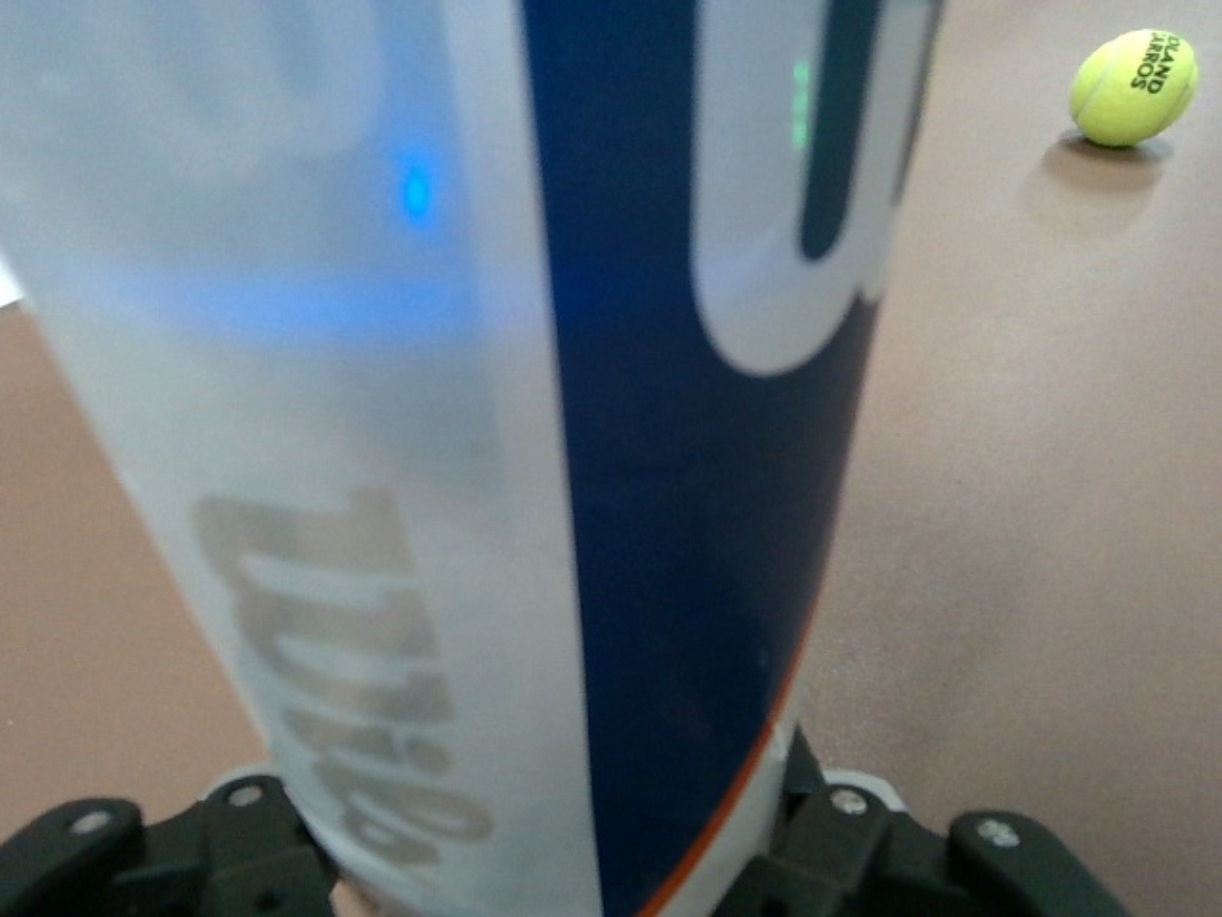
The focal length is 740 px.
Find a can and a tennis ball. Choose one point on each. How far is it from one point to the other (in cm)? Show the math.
Can: pixel (455, 316), depth: about 6.0 cm
Tennis ball: pixel (1135, 85), depth: about 47.6 cm
Offset across the image: about 42.1 cm
Depth offset = 47.6 - 6.0 = 41.6 cm
Distance = sqrt(offset across the image^2 + depth offset^2) = sqrt(42.1^2 + 41.6^2) = 59.2 cm
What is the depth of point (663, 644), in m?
0.08
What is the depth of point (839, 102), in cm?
6.5
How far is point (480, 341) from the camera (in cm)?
6.1
